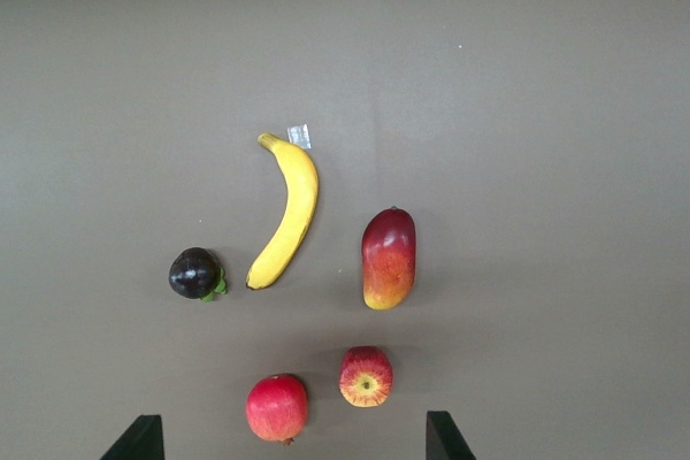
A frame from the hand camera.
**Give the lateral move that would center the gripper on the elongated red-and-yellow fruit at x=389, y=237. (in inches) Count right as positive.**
3.2

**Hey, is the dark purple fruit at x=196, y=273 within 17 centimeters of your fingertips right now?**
No.

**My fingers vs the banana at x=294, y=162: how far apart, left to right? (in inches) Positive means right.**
-1.0

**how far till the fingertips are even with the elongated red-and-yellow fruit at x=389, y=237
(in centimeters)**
34.0

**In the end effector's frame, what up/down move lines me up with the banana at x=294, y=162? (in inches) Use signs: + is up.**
5.4

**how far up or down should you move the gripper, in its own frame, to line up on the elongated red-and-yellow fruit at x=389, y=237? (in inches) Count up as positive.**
2.0

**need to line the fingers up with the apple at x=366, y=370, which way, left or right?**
right

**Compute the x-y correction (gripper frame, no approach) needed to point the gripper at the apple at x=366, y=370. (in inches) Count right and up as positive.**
(2.2, -4.1)

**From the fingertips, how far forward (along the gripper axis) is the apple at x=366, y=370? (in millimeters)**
346

